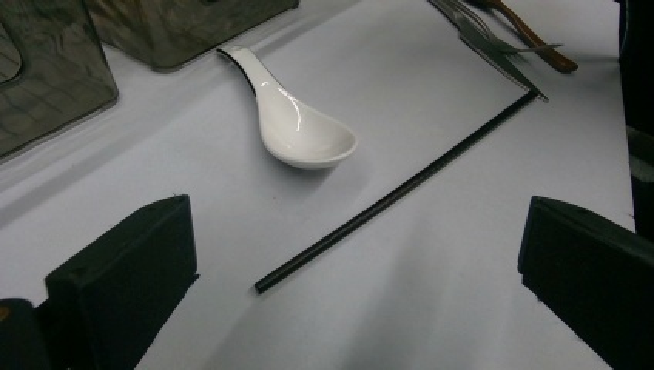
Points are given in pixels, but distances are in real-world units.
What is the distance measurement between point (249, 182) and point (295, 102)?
0.055 metres

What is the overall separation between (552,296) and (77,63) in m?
0.199

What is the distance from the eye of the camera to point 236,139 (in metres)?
0.177

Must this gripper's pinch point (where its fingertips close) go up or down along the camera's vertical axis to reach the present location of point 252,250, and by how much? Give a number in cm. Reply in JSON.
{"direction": "down", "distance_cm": 1.9}

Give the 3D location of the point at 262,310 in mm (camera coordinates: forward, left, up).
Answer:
(124, 24, -46)

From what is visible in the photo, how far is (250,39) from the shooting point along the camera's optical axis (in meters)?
0.240

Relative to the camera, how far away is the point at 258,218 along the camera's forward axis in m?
0.149

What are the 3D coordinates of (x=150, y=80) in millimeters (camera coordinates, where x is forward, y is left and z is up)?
(196, 104, 61)

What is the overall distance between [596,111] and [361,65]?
0.590 feet

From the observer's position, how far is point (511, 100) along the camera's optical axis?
0.791 feet

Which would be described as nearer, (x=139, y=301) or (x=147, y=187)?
(x=139, y=301)

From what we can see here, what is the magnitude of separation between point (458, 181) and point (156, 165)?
15.4 centimetres

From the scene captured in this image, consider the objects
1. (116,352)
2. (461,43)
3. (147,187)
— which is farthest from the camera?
(461,43)

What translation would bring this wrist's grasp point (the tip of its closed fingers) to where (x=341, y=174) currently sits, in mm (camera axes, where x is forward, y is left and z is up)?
(58, 2, 13)

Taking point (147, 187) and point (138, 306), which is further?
point (147, 187)

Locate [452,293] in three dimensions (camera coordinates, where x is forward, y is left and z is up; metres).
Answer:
(0.139, -0.052, -0.045)

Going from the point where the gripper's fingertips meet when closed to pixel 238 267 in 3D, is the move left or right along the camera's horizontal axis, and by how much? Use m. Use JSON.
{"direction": "left", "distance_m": 0.045}

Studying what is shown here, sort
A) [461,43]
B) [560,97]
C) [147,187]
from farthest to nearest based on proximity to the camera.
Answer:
[461,43] > [560,97] > [147,187]

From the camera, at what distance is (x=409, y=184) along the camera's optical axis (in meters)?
0.172

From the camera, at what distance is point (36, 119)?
14.9 centimetres

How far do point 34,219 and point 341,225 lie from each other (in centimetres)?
12.5

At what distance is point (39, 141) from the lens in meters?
0.155

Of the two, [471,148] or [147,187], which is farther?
[471,148]

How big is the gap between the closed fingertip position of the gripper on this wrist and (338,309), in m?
0.043

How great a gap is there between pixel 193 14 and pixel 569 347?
248 mm

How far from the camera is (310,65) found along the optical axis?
0.231 meters

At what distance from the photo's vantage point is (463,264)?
14.9cm
